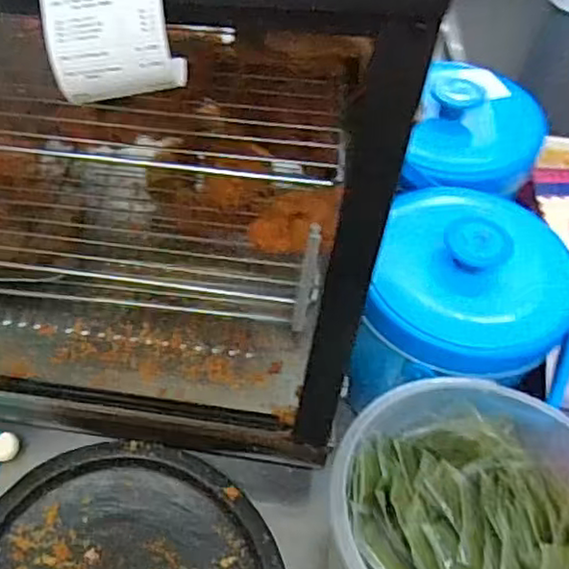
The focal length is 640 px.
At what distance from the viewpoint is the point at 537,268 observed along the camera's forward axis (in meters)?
0.693

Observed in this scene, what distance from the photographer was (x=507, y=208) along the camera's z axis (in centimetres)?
75.1

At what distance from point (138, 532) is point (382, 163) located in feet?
1.572

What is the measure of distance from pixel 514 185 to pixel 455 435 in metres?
0.320

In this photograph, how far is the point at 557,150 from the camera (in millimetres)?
1009

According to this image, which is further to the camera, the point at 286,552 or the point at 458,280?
the point at 286,552

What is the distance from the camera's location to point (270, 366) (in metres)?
0.744

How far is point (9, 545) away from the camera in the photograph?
0.658 meters

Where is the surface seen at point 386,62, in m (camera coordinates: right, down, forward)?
(0.067, -0.154, 0.473)

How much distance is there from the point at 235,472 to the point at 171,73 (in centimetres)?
53.7

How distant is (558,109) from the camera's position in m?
0.979

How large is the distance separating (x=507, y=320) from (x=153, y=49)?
0.434 meters

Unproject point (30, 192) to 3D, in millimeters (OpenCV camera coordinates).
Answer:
(-307, -110, 732)

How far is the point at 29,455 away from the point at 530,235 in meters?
0.626

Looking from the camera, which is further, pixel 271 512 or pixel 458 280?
pixel 271 512

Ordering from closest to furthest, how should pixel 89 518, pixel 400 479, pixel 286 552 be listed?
pixel 400 479, pixel 89 518, pixel 286 552

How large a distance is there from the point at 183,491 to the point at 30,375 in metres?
0.220

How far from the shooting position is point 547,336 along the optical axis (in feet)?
2.249

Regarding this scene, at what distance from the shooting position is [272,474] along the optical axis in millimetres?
793

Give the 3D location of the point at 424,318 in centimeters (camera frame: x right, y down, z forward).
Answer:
(13.2, 3.5, 67.4)

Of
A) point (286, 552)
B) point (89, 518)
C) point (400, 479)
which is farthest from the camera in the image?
point (286, 552)

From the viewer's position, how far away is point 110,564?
0.678 m

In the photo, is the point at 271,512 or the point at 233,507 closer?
the point at 233,507
